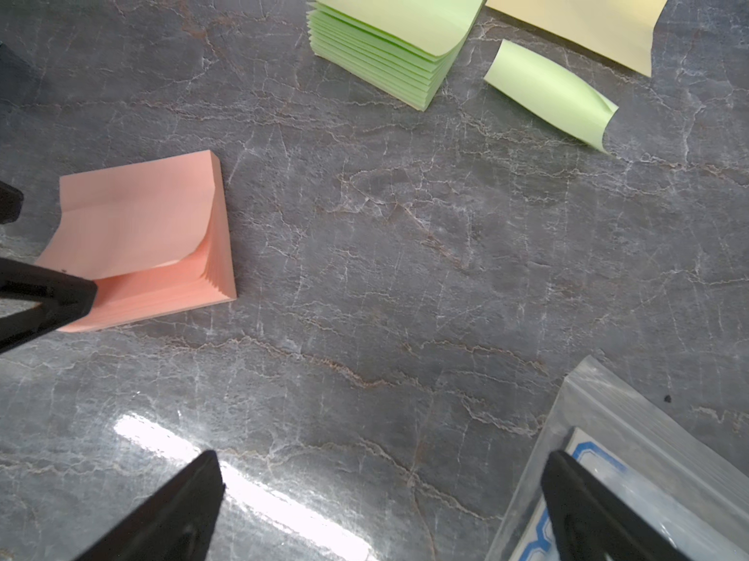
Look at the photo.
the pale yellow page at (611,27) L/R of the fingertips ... right
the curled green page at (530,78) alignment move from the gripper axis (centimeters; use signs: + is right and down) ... [+8.8, -10.3]
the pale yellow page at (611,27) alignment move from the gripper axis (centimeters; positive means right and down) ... [+14.4, -13.1]
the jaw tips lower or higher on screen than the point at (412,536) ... higher
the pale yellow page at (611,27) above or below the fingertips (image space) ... above
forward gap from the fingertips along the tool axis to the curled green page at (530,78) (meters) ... 0.167
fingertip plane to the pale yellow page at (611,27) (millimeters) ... 194
